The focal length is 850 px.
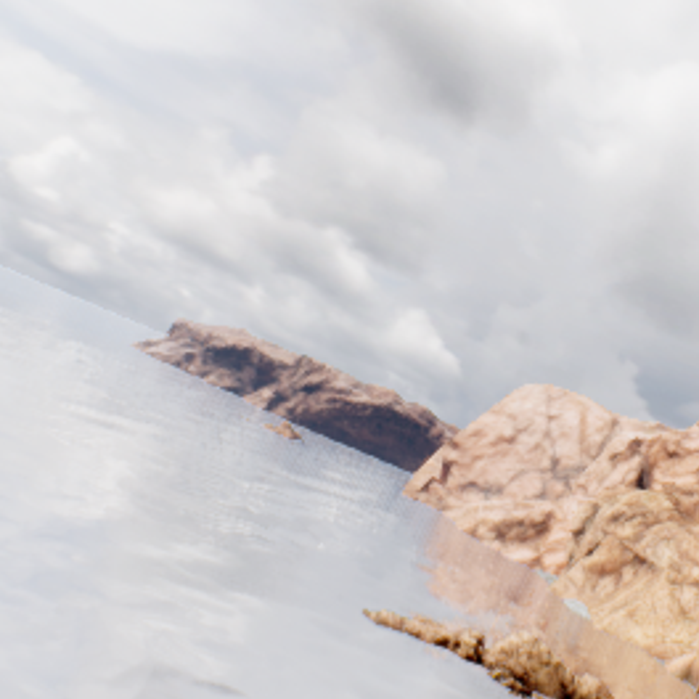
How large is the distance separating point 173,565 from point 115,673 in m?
16.3

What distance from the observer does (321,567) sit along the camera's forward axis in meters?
62.6

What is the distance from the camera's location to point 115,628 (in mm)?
36993

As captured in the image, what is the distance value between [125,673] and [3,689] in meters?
5.03

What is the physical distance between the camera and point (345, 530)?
8245cm

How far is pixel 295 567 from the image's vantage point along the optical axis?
195 feet

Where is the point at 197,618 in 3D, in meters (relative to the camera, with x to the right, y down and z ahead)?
(-6.24, 11.93, 41.90)

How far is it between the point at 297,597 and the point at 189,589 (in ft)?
27.6

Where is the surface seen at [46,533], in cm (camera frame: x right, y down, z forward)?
(-1390, 863, 4617)

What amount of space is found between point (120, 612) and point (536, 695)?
25.1m

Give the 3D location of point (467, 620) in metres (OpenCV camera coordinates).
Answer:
(9.29, 19.79, 63.94)

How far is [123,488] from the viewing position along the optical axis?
207ft

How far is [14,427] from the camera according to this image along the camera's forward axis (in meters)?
69.3

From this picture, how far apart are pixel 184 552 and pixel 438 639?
625 inches

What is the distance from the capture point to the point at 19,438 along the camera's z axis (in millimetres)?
66262

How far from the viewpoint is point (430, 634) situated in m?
53.4

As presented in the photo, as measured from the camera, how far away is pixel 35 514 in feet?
160
